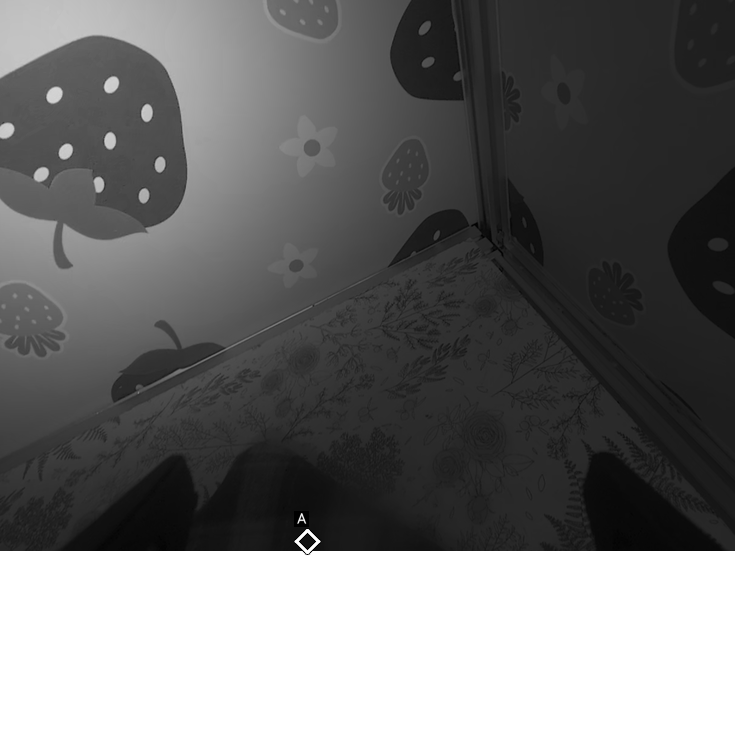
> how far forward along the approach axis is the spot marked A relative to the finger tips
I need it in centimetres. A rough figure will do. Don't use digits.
Thirteen centimetres.
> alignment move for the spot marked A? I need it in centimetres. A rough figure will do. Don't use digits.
Six centimetres left / twenty-five centimetres down.
